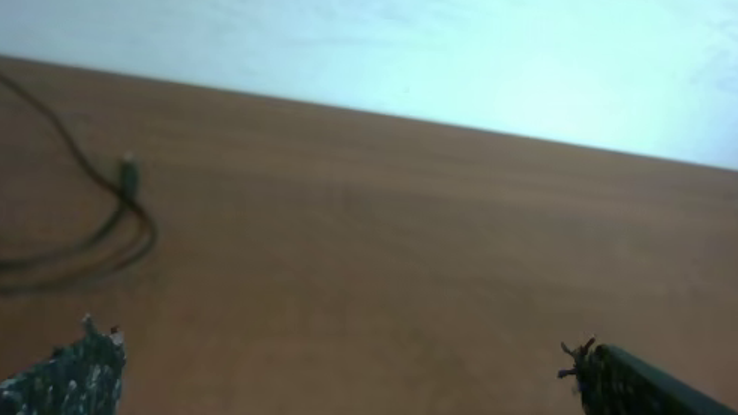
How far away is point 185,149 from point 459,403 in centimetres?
32.5

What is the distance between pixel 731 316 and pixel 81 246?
556mm

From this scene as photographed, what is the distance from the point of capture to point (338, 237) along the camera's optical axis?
0.413m

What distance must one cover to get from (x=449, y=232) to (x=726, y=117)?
471mm

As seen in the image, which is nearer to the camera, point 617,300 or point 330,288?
point 330,288

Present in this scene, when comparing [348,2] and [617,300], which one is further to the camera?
[348,2]

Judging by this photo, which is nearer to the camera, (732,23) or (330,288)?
(330,288)

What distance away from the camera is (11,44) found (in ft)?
1.640

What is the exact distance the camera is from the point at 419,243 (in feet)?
1.414

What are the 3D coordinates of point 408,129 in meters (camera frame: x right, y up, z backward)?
(0.047, 0.093, -0.575)

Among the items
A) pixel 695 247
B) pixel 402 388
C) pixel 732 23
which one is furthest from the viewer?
pixel 732 23

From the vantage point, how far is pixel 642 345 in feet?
1.309

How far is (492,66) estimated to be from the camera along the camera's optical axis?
56.8 centimetres

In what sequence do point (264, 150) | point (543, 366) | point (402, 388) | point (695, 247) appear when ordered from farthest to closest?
point (695, 247) → point (264, 150) → point (543, 366) → point (402, 388)

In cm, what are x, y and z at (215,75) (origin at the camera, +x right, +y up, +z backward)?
(-17.4, 15.0, -54.4)

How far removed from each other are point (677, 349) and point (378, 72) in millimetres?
398

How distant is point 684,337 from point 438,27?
0.382m

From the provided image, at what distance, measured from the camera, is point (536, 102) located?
0.607m

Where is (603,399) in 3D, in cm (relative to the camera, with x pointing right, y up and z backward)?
(4.5, -3.6, -9.4)

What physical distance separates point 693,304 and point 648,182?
0.676 feet

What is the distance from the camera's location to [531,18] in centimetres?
53.4

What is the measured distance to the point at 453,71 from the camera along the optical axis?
1.864 feet

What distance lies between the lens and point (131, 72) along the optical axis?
53.3 cm
